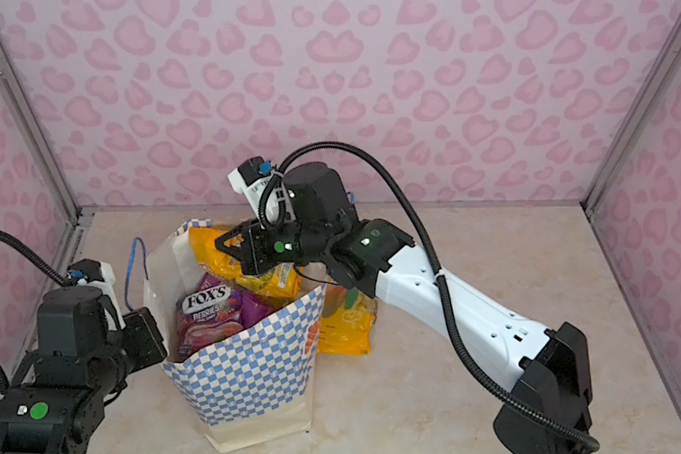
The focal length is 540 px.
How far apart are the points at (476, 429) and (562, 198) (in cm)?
64.1
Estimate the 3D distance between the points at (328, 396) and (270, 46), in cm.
62.8
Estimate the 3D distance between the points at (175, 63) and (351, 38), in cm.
32.3
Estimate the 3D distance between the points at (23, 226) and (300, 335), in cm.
65.7
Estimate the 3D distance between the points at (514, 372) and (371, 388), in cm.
45.9
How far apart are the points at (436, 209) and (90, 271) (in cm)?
82.3
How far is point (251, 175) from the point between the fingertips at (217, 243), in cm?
13.0
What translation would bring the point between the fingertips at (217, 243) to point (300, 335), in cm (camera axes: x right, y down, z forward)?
12.0, 12.9, -2.1
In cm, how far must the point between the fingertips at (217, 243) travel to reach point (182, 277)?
18.4
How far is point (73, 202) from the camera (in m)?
1.23
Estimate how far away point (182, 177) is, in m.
1.20
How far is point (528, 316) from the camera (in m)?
1.05
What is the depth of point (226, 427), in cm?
80.6
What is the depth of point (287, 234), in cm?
69.6
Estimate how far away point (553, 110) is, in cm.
109.1
